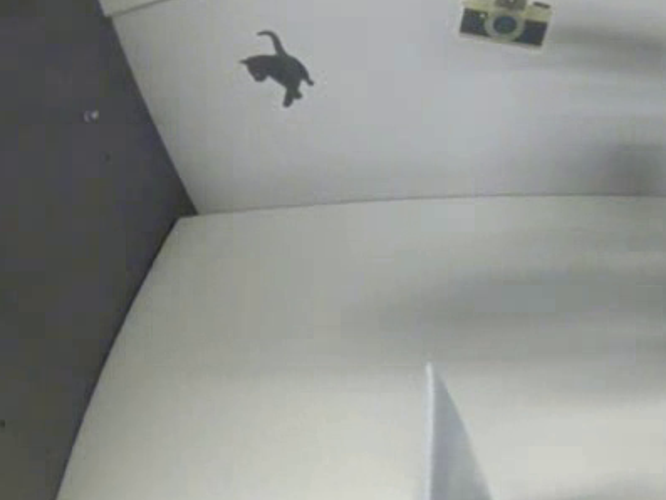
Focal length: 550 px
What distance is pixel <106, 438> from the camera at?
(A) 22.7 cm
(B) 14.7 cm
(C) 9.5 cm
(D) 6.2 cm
(A)
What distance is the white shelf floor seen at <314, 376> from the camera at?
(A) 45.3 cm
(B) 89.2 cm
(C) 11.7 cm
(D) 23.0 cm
(D)
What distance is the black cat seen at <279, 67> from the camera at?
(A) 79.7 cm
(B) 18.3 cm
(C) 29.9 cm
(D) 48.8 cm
(C)
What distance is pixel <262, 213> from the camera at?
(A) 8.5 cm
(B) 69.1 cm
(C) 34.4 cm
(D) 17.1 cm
(C)
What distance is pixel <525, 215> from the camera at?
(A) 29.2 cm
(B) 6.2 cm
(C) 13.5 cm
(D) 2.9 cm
(A)
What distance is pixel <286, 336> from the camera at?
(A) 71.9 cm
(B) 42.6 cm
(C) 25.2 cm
(C)
